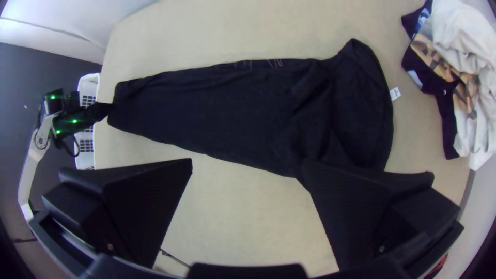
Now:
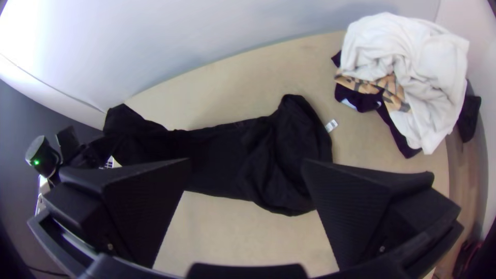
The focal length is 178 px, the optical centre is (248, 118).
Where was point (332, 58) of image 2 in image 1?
[402, 18]
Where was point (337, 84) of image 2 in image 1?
[410, 50]
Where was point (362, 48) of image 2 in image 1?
[463, 34]
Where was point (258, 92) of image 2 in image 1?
[307, 24]
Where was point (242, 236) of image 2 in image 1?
[258, 212]
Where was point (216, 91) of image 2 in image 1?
[243, 11]
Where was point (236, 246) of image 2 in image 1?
[248, 222]
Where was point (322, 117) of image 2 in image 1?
[387, 80]
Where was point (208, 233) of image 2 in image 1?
[212, 203]
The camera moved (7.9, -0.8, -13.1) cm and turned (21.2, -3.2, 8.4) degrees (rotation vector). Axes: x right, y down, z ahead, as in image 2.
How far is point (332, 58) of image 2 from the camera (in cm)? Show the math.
In image 1: (402, 18)
Lens distortion: too large to triangulate
Estimated depth ~ 37.4 cm
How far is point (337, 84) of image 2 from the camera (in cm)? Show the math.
In image 1: (410, 50)
Lens distortion: too large to triangulate
Estimated depth ~ 33.9 cm
